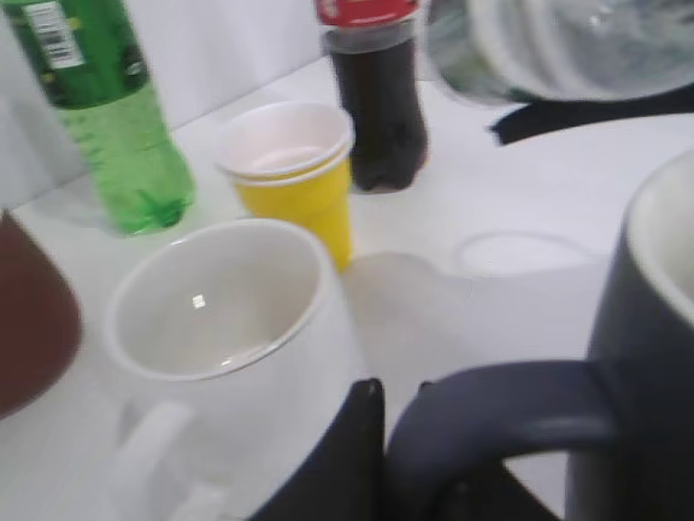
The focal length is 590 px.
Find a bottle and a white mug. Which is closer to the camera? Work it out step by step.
Bottle: at (78, 44), depth ≈ 31.9 cm
White mug: at (231, 334), depth ≈ 27.6 cm
Comparison: 27.6 < 31.9
Closer to the camera: white mug
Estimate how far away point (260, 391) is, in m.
0.200
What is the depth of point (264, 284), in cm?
26.3
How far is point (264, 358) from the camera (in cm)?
19.6
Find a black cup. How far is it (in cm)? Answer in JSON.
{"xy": [663, 417], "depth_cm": 7.3}
